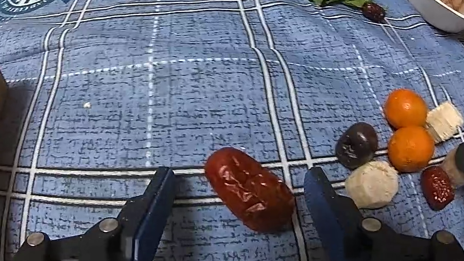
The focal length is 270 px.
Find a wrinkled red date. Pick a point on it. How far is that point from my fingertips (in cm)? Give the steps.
Where the fingertips would meet: pixel (239, 171), depth ~ 13.1 cm
Wrinkled red date: pixel (254, 194), depth ~ 10.5 cm
Forward = object depth - fingertip depth = 10.5 - 13.1 = -2.6 cm
Right of the fingertips ~ 0.6 cm
Down from the fingertips ~ 0.3 cm
Distance = sqrt(forward**2 + right**2 + down**2) = sqrt((-2.6)**2 + 0.6**2 + 0.3**2) = 2.7 cm
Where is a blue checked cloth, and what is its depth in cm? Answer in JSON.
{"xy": [175, 56], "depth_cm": 17.1}
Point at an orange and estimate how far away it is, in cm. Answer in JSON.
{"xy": [410, 146], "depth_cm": 13.0}
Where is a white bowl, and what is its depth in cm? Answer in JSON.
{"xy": [436, 13], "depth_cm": 24.7}
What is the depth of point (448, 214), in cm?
12.6
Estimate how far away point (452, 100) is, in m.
0.181
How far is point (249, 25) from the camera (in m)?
0.204
